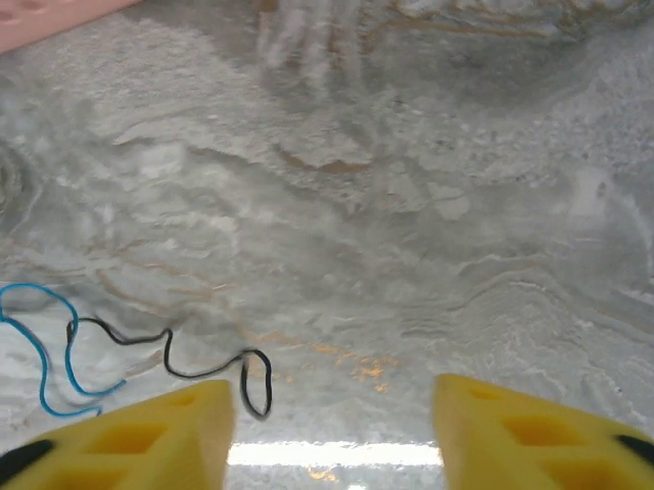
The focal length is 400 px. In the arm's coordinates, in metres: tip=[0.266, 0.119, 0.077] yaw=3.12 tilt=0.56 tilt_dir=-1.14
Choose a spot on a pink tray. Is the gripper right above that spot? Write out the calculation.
Pink tray: pixel (28, 20)
Spot straight below the gripper: (375, 344)
Offset right in the picture: about -0.146 m
Offset up in the picture: about 0.143 m
Picture right, in the arm's axes = (cos(yaw), sin(yaw)) = (cos(3.12), sin(3.12)) = (-1.000, 0.022)
Picture up, in the arm's axes = (-sin(yaw), cos(yaw)) = (-0.022, -1.000)
Move = offset right * picture right + offset up * picture up = -0.146 * (-1.000, 0.022) + 0.143 * (-0.022, -1.000) = (0.143, -0.146) m
Goal = tip + move = (0.266, 0.119) + (0.143, -0.146) = (0.409, -0.027) m
Length of the move = sqrt(0.143^2 + (-0.146)^2) = 0.204 m
Lined up (within 0.02 m)? 0.204 >= 0.02, so no
